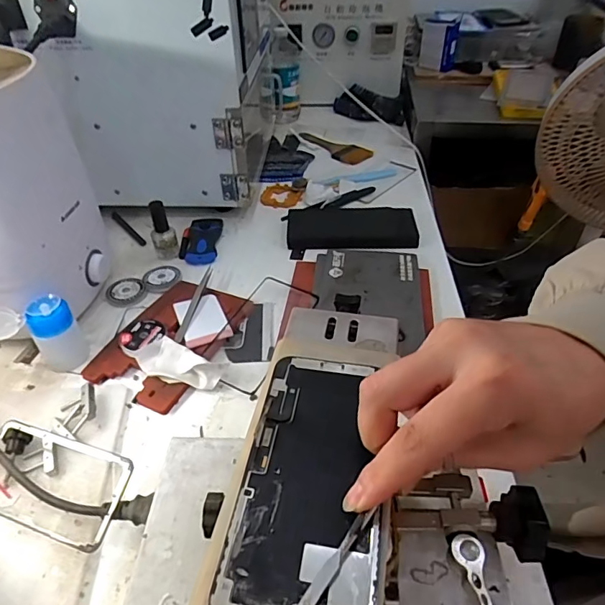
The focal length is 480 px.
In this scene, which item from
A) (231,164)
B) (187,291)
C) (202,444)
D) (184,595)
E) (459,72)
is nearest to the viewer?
(184,595)

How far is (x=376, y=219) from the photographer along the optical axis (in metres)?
0.664

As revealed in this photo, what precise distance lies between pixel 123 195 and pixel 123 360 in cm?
29.8

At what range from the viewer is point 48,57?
56.6 cm

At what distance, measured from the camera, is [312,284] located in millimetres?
580

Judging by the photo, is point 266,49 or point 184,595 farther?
point 266,49

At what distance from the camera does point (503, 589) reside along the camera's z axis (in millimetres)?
259

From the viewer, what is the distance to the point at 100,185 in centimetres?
67.1

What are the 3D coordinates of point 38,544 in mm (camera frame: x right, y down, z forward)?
(-196, 180, 354)

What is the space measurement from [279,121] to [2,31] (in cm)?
52.9

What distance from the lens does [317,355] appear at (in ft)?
0.966

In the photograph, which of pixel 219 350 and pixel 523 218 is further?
pixel 523 218

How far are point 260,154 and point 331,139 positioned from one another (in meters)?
0.138

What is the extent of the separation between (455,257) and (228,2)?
0.688 metres

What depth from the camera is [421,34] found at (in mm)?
960

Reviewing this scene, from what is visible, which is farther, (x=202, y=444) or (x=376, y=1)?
(x=376, y=1)

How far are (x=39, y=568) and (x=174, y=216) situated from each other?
1.583 feet

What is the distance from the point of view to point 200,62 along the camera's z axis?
0.564 meters

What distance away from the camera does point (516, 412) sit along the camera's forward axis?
20.5 centimetres

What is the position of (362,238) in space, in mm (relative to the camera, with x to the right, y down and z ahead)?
(80, -85, 632)

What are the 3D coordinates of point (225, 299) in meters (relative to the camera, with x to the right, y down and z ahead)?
(-0.090, -0.004, 0.554)

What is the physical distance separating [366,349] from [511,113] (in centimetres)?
70.9

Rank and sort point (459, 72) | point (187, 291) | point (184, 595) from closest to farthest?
point (184, 595) → point (187, 291) → point (459, 72)
